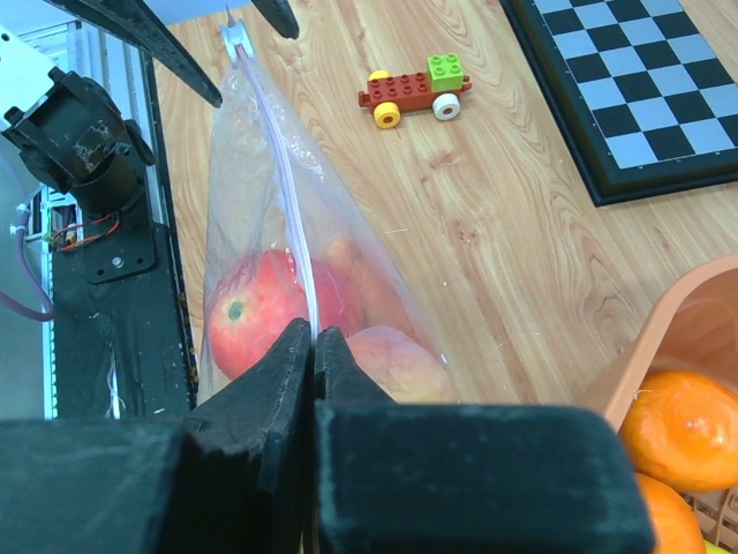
Input: How much distance lies between the spot at pixel 182,132 and the spot at pixel 668,110, point to point?
A: 50.2 cm B: 143.6 cm C: 84.9 cm D: 243.0 cm
Output: A
Input: What's the z-distance of the spot at pixel 126,485 from the camera?
A: 6.2 cm B: 3.1 cm C: 1.6 cm D: 12.4 cm
Output: B
Input: Quick one: depth of the spot at pixel 286,312?
A: 39.5 cm B: 21.9 cm
Output: B
